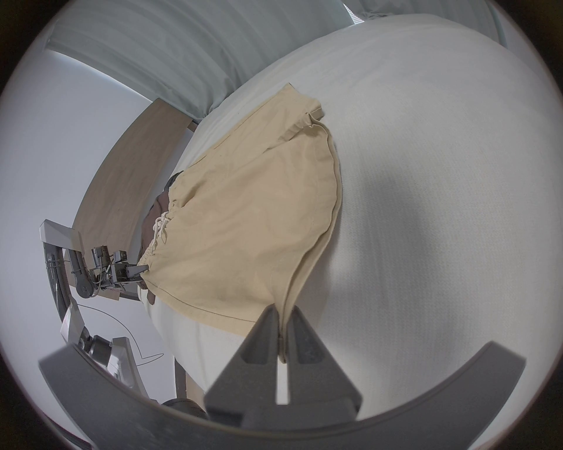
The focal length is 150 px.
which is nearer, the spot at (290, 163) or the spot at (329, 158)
The spot at (329, 158).

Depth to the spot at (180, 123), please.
99.2 cm.

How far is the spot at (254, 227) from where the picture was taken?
16.9 cm.

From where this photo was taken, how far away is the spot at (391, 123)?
12.2 cm.

